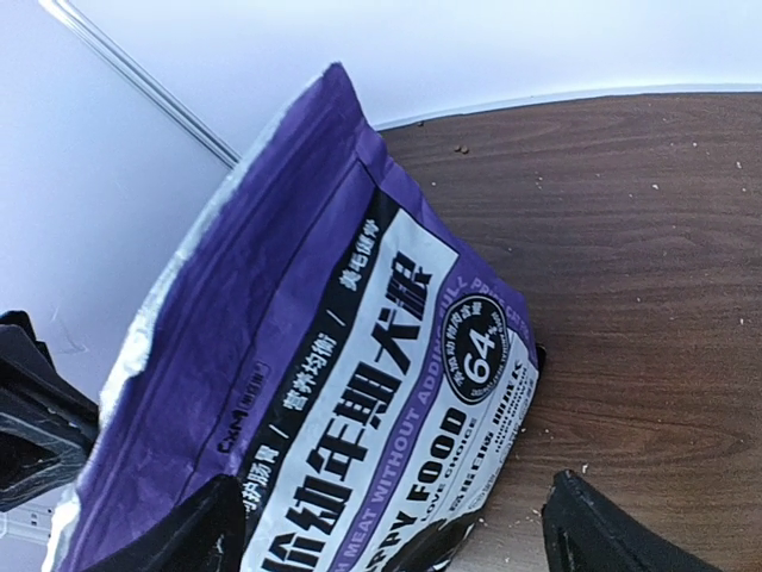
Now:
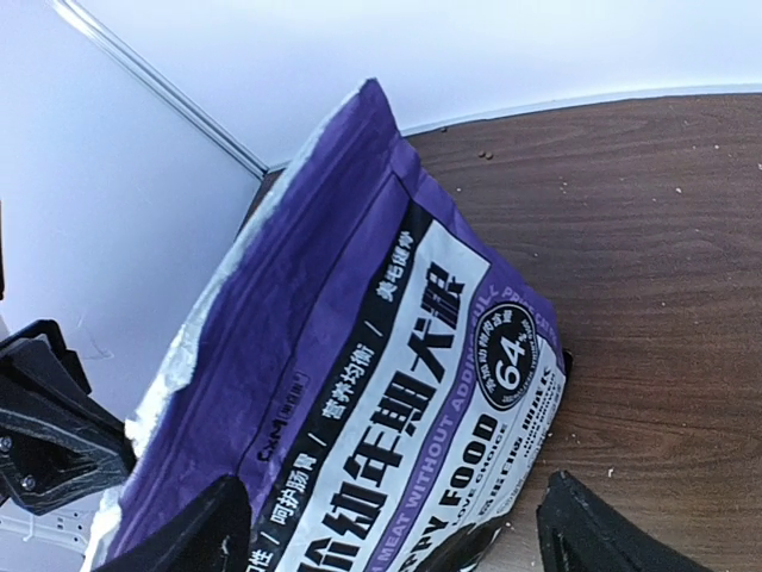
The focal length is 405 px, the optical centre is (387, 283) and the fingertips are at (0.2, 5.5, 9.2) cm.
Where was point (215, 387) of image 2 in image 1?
[171, 375]
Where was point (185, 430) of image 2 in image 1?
[141, 419]
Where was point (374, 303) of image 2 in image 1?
[337, 292]
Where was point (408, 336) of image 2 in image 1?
[372, 326]
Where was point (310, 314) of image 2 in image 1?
[270, 302]
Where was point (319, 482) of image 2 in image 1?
[282, 475]
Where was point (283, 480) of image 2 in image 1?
[245, 473]
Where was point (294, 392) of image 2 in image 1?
[255, 382]
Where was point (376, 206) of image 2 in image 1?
[340, 193]
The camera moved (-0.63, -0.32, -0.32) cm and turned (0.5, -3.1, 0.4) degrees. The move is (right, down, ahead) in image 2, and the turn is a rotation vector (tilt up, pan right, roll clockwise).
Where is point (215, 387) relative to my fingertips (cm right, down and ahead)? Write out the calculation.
Same point in image 1: (171, 375)
Lens distortion: too large to triangulate
Estimated depth ~ 12.4 cm
Right of the camera ~ -5.7 cm
Down from the camera ~ 3.5 cm
Offset = (right, down, depth) - fingertips = (-5.7, 3.5, 12.4) - (0.2, 5.5, 9.2) = (-5.9, -2.0, 3.2) cm
Would closing now pinch that exact spot? no
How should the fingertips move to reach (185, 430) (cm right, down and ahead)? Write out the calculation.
Same point in image 1: (141, 419)
Lens distortion: too large to triangulate
Estimated depth ~ 11.7 cm
Right of the camera ~ -6.7 cm
Down from the camera ~ 4.9 cm
Offset = (right, down, depth) - fingertips = (-6.7, 4.9, 11.7) - (0.2, 5.5, 9.2) = (-6.9, -0.6, 2.5) cm
Would closing now pinch that exact spot? no
